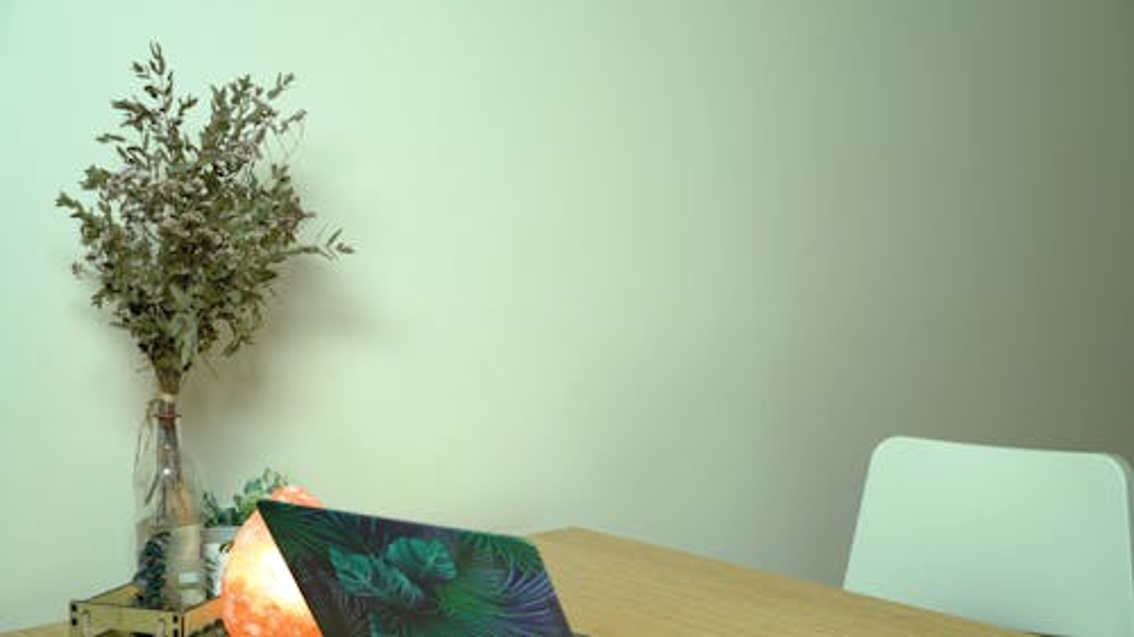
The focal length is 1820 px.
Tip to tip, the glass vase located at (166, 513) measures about 24 centimetres.
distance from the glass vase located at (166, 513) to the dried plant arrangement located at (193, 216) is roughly 35 centimetres
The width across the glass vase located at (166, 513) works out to 7 centimetres.
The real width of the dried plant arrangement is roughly 35 centimetres.
